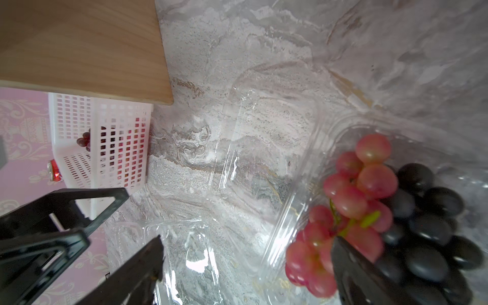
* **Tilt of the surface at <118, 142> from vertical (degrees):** 17
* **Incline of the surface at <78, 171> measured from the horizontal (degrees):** 77
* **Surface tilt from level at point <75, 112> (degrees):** 76
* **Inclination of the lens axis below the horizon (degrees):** 54
